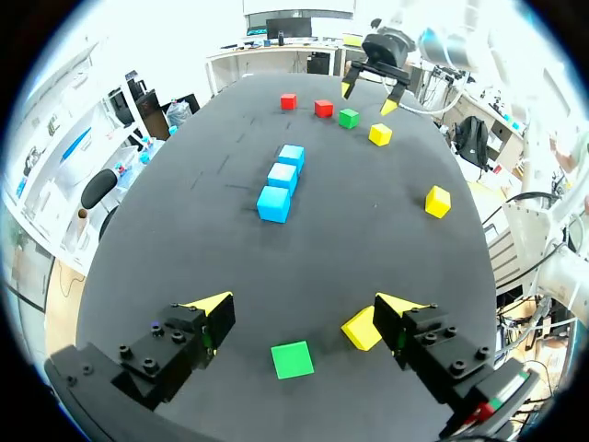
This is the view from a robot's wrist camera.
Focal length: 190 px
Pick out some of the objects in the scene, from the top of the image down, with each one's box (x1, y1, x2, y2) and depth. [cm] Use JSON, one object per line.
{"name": "red cube", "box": [281, 94, 297, 110], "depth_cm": 38.1}
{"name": "red cube", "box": [315, 99, 333, 118], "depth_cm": 35.4}
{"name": "green cube", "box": [339, 109, 360, 129], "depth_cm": 33.0}
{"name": "yellow cube", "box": [369, 123, 392, 146], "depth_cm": 30.3}
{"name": "blue cube", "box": [278, 145, 305, 174], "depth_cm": 25.9}
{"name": "blue cube", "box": [268, 163, 297, 197], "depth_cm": 23.6}
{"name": "blue cube", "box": [257, 186, 290, 223], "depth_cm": 21.3}
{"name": "yellow cube", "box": [425, 186, 451, 218], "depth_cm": 21.9}
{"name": "yellow cube", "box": [341, 306, 381, 351], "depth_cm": 14.4}
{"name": "green cube", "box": [271, 341, 314, 379], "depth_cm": 13.1}

